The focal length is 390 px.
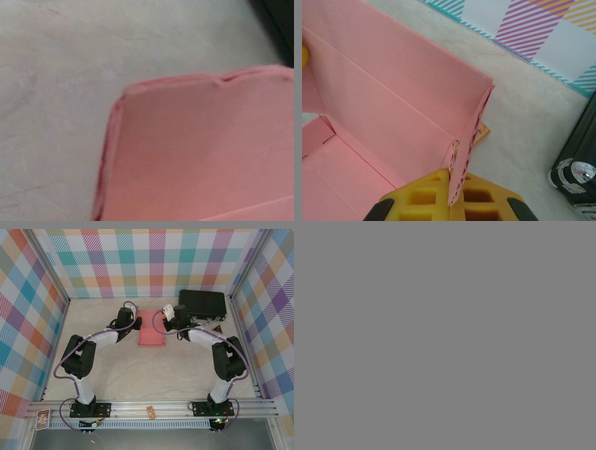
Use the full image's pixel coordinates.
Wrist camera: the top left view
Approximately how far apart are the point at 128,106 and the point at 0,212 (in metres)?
0.170

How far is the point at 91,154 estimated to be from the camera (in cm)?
23.8

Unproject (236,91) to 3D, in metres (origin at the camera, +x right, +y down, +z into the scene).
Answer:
(0.014, -0.003, 0.065)

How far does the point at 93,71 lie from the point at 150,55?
5.2 centimetres

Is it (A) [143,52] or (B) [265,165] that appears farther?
(A) [143,52]

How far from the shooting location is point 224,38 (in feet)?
1.159

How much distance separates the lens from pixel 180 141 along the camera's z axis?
0.067m

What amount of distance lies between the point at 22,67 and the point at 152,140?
8.51 inches

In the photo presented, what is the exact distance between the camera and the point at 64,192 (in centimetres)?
21.7

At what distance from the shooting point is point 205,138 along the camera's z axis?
0.228 feet

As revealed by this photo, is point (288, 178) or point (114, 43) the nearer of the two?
point (288, 178)

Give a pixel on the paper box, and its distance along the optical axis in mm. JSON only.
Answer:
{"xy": [263, 185], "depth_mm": 91}

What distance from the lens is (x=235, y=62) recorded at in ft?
1.114

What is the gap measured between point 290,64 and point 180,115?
31.4 centimetres

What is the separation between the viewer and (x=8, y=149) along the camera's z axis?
22.0 cm

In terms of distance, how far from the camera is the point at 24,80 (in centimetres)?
25.3

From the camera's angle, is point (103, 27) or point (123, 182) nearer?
point (123, 182)

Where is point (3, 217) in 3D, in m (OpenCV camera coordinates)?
(-0.077, 0.057, 0.196)
